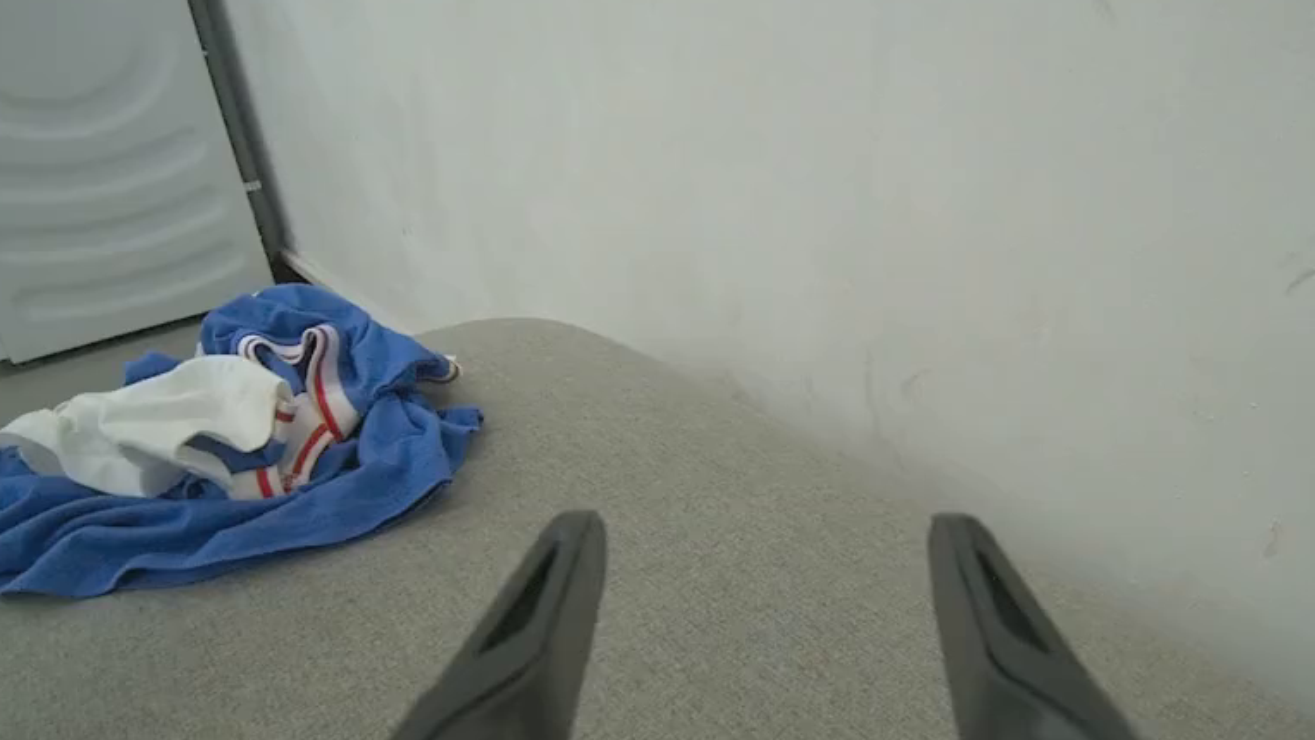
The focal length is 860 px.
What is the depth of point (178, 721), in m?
0.287
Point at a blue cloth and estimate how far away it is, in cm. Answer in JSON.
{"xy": [73, 544], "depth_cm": 34.7}
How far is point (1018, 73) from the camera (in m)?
0.414
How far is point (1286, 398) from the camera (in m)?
0.374
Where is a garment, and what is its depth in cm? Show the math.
Location: (141, 432)
Opposite edges: (49, 474), (293, 394)
Apparent size = sqrt((293 - 49)**2 + (474 - 394)**2) = 257 px
Actual size ~ 11.5 cm
Distance from the camera = focal length * actual size / apparent size = 860 * 11.5 / 257 = 38.5 cm
